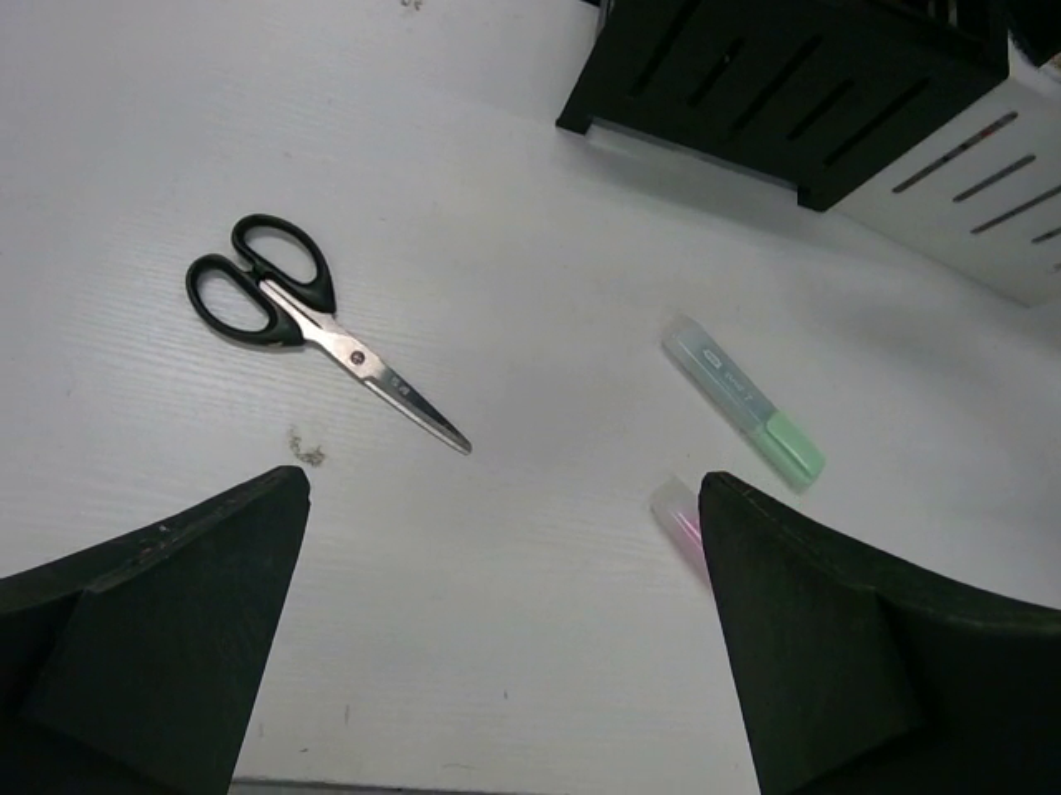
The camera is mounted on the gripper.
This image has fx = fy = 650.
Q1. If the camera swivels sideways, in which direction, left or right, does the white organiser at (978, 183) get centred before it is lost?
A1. right

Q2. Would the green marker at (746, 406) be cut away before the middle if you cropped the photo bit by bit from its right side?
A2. yes

